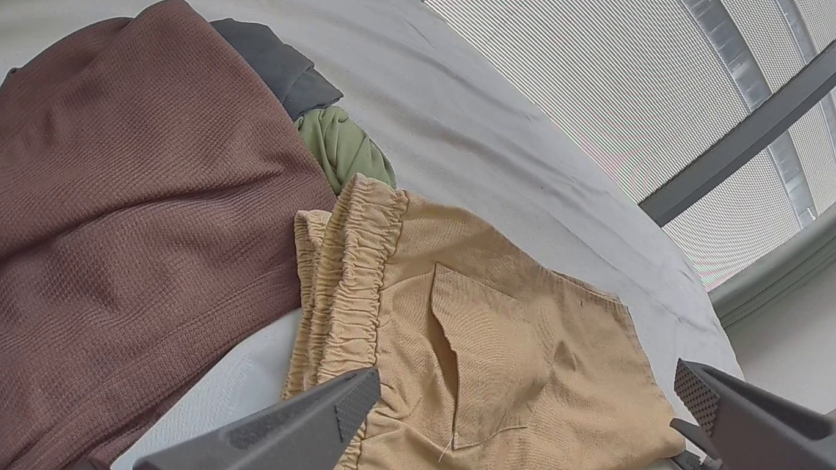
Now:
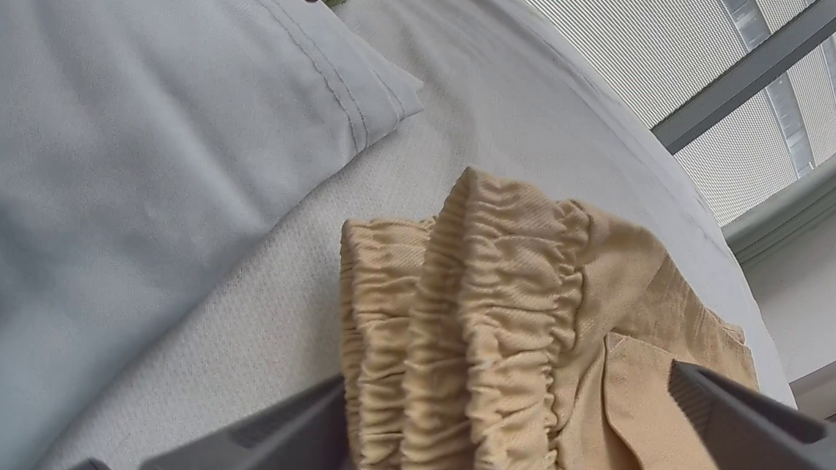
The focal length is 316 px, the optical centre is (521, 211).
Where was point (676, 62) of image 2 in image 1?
[680, 125]
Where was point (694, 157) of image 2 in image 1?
[701, 214]
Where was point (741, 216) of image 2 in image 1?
[745, 269]
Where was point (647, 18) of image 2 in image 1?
[652, 86]
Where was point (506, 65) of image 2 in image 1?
[515, 209]
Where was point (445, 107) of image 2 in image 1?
hidden
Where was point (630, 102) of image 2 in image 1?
[637, 163]
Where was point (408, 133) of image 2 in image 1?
hidden
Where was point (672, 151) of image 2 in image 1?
[677, 208]
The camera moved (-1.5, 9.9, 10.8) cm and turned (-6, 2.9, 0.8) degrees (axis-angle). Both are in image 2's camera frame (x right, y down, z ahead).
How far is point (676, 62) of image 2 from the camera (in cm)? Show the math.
Same point in image 1: (680, 125)
Lens distortion: too large to triangulate
Depth by eye ≈ 117.7 cm
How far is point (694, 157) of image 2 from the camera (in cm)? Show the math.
Same point in image 1: (701, 214)
Lens distortion: too large to triangulate
Depth by eye ≈ 138.2 cm
